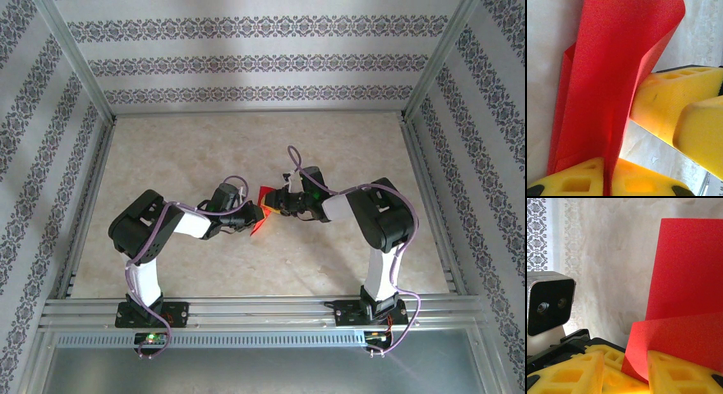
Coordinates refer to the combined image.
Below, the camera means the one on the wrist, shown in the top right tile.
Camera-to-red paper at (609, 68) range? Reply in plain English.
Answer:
Somewhere near 8.7 cm.
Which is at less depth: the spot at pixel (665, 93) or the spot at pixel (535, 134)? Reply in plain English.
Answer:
It looks like the spot at pixel (535, 134) is nearer.
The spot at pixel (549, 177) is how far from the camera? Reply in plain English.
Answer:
Close to 6.7 cm.
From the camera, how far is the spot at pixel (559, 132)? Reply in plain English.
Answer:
It's roughly 7.4 cm from the lens.
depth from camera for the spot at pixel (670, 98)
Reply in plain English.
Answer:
Around 9.3 cm.
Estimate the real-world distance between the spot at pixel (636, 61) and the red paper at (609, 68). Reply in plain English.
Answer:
The distance is about 1.9 cm.
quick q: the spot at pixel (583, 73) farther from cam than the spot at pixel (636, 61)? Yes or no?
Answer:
no
